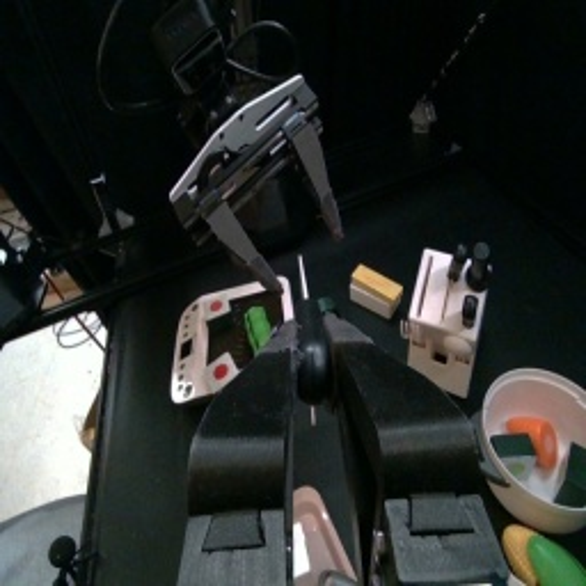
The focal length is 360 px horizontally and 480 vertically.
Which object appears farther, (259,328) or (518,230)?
(518,230)

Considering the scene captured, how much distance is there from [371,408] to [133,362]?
0.564 meters

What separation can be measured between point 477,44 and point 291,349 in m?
0.769

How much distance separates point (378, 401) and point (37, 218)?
106.9 cm

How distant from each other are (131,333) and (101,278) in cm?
32.2

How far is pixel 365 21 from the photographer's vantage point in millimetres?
745

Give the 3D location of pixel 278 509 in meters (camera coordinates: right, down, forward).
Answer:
(-0.003, 0.031, 0.072)

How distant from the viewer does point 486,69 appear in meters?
0.673

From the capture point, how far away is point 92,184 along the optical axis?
0.749 meters

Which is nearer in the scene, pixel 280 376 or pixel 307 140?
pixel 280 376

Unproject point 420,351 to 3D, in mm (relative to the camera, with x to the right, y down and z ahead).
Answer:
(158, 47, 448)

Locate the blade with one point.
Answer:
(301, 278)

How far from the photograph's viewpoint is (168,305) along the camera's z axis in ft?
2.096

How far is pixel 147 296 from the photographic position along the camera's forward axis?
2.180 ft

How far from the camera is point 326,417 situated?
18.31 inches

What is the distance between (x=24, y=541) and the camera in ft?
2.043

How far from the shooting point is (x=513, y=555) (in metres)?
0.323

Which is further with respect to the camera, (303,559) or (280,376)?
(303,559)
